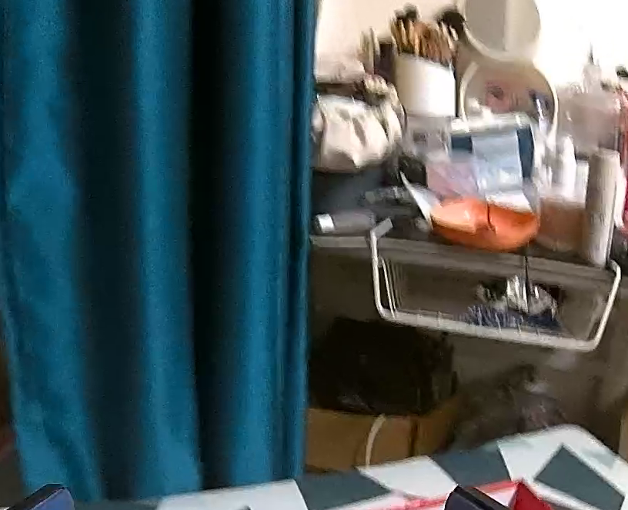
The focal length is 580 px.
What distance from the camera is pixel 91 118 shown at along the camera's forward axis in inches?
18.69

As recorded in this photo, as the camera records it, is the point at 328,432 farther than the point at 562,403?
No

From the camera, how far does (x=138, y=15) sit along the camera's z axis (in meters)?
0.45

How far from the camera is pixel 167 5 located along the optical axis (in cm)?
46.9

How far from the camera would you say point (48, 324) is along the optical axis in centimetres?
50.6

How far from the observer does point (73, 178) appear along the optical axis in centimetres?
48.3

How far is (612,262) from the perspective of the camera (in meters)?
0.72

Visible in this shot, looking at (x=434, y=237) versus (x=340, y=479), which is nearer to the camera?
(x=340, y=479)

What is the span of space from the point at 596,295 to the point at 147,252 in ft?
1.99

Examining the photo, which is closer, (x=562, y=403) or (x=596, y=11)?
(x=596, y=11)

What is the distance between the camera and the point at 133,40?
0.45m

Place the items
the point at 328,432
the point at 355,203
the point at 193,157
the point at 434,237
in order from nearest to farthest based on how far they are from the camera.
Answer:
the point at 193,157, the point at 434,237, the point at 355,203, the point at 328,432

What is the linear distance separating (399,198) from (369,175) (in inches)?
2.55

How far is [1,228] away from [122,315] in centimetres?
14.7

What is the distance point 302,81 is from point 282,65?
12.9 cm

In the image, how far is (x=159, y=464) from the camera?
0.59 meters

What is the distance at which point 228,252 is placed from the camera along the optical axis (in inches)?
23.76

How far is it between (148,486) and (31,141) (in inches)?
15.82

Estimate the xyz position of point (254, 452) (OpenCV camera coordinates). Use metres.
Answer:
(-0.072, 0.241, 0.672)

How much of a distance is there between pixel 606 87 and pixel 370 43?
494 mm

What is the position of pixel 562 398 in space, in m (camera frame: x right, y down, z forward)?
(0.633, 0.336, 1.318)

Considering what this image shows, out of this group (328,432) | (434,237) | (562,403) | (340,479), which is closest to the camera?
(340,479)

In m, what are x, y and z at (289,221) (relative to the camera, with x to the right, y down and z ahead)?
(-0.032, -0.046, 0.779)
